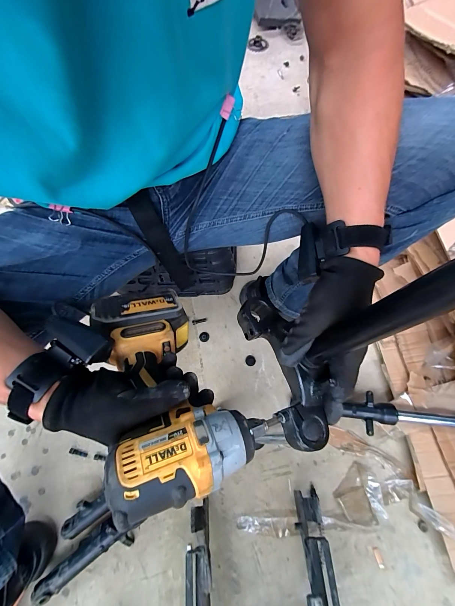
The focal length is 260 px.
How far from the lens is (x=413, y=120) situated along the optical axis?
0.270 m

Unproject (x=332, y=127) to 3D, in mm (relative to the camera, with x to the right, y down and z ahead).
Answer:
(102, -171, 255)

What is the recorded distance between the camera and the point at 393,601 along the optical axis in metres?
0.494

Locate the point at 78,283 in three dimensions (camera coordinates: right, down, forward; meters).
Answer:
(-0.208, -0.027, 0.367)

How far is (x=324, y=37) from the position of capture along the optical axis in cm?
23.4

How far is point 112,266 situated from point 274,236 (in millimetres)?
246

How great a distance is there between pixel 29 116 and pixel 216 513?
2.179 feet

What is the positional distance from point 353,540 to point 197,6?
0.799 meters

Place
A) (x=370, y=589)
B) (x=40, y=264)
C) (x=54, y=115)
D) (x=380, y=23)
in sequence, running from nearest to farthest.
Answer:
1. (x=54, y=115)
2. (x=380, y=23)
3. (x=40, y=264)
4. (x=370, y=589)

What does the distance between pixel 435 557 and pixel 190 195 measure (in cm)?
81.4

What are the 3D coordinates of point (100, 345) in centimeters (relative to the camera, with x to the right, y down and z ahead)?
(-13.0, 4.3, 26.9)

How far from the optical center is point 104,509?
0.499 meters

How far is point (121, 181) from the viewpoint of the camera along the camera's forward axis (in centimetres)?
25.2

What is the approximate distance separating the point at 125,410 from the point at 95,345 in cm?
7.6

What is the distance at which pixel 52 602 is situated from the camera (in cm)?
48.2

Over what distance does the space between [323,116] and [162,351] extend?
31.5 centimetres

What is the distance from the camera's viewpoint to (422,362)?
0.601 metres

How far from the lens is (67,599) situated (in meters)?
0.487

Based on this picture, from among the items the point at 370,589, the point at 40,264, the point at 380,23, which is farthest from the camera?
the point at 370,589

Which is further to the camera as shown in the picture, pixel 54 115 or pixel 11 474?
pixel 11 474

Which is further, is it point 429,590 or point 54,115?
point 429,590

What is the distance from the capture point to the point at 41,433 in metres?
0.573

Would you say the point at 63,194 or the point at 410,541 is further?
the point at 410,541
